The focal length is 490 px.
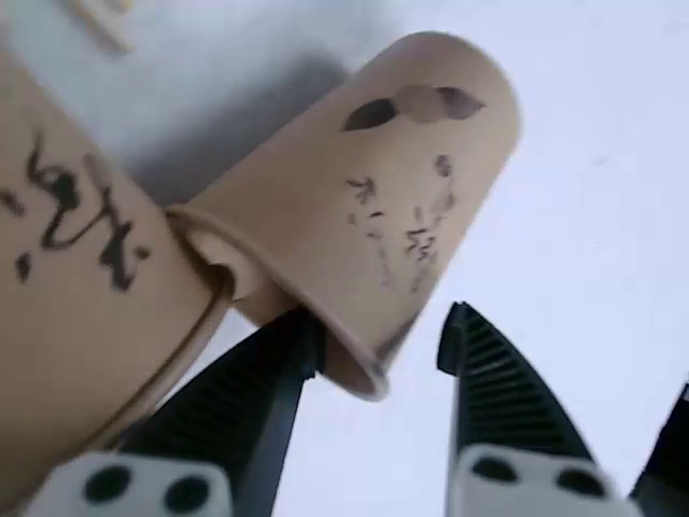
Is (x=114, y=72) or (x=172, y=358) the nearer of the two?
(x=172, y=358)

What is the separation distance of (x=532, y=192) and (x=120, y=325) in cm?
20.9

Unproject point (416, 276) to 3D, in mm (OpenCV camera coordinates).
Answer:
(20, 6, 124)

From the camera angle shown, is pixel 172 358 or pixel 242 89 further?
pixel 242 89

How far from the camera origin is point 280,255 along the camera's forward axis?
0.344 ft

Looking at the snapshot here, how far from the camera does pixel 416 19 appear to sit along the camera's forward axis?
0.184 metres

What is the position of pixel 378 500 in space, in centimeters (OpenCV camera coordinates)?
(1.8, 11.5, 22.7)

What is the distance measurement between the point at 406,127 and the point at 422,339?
0.121 m

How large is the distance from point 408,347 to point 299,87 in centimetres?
12.0

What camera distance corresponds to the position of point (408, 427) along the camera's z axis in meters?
0.228

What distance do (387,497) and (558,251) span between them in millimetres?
156

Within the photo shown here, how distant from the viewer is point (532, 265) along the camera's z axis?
25.8 cm

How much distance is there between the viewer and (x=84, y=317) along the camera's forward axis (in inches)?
3.59

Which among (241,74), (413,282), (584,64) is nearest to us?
(413,282)

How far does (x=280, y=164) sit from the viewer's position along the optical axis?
0.118 m

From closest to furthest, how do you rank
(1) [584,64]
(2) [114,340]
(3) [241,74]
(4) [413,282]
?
1. (2) [114,340]
2. (4) [413,282]
3. (3) [241,74]
4. (1) [584,64]

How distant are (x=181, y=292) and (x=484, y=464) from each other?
69 millimetres

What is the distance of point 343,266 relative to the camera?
0.111m

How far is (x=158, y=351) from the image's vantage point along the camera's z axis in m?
0.102

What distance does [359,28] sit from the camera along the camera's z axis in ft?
0.560

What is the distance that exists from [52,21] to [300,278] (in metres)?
0.090

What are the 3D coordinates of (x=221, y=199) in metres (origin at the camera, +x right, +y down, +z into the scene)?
(-0.027, -0.012, 0.112)
